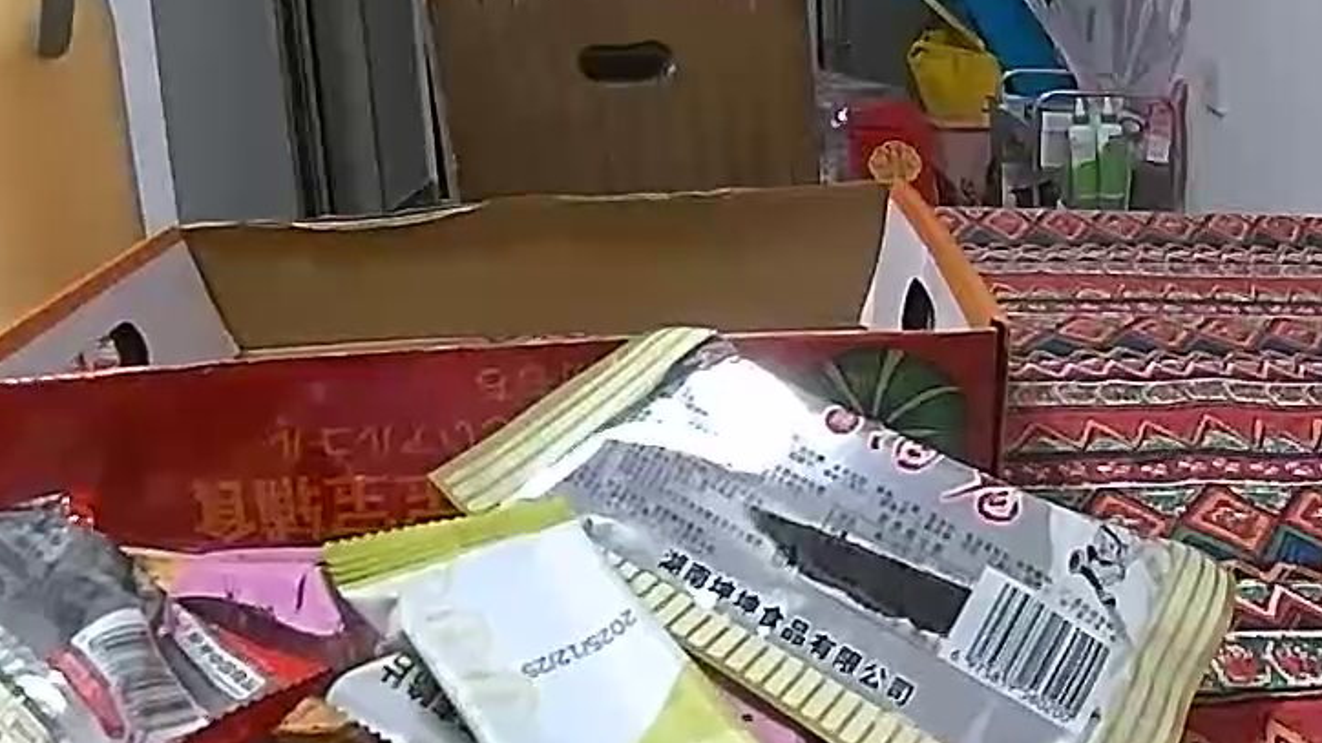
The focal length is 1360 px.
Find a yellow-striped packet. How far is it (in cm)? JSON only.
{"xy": [999, 652], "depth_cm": 27.7}
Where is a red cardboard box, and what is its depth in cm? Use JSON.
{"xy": [218, 387], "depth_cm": 37.8}
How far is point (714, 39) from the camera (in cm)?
130.7
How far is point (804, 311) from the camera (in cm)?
58.4
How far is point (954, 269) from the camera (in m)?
0.42
